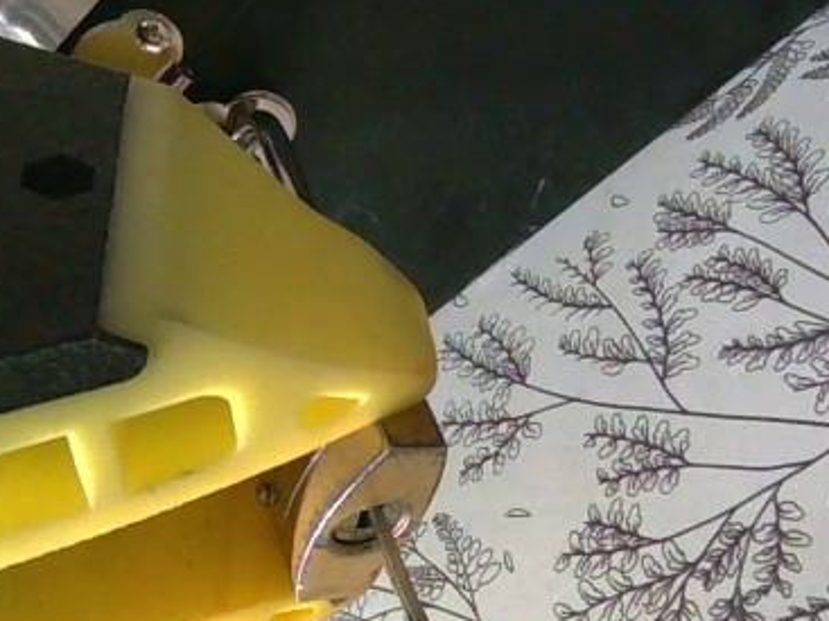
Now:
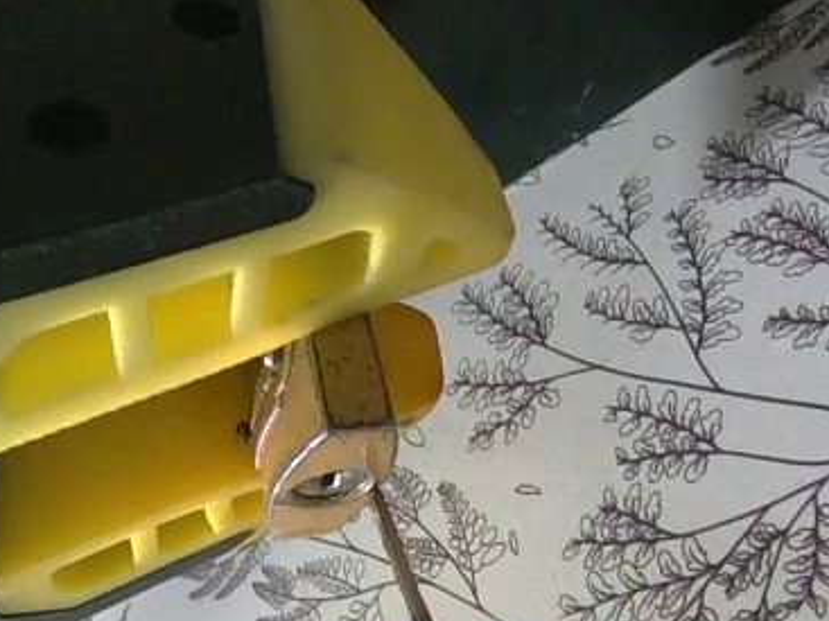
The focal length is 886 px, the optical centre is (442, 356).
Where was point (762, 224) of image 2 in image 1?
[711, 268]
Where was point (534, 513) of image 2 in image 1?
[525, 533]
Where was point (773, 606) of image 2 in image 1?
[746, 593]
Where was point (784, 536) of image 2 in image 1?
[751, 532]
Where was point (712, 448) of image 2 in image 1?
[682, 462]
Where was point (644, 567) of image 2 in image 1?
[630, 571]
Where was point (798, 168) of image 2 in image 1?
[739, 219]
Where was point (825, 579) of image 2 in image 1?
[788, 565]
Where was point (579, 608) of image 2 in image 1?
[573, 613]
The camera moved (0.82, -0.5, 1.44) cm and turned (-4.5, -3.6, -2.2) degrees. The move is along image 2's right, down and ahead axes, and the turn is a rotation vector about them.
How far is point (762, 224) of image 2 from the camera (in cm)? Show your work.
Match in image 1: (711, 268)
Lens distortion: small
Corrected for the turn = (711, 268) rotated by (4.5, 3.6, 2.2) degrees = (781, 206)
Shift in x = 781 - 762 = 19 px
Pixels from centre = 781 - 442 = 339 px
Depth = (focal length * move right - pixels from centre * move ahead) / shift = (886 * 0.82 - 339 * 1.44) / 19 = (726.52 - 488.16) / 19 = 238.36 / 19 = 12.5 cm
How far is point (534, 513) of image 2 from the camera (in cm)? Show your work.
Match in image 1: (525, 533)
Lens distortion: small
Corrected for the turn = (525, 533) rotated by (4.5, 3.6, 2.2) degrees = (575, 467)
Shift in y = 467 - 513 = -46 px
Pixels from centre = 467 - 356 = 111 px
Depth = (focal length * move down - pixels from centre * move ahead) / shift = (886 * (-0.5) - 111 * 1.44) / (-46) = (-443 - 159.84) / (-46) = -602.84 / (-46) = 13.1 cm
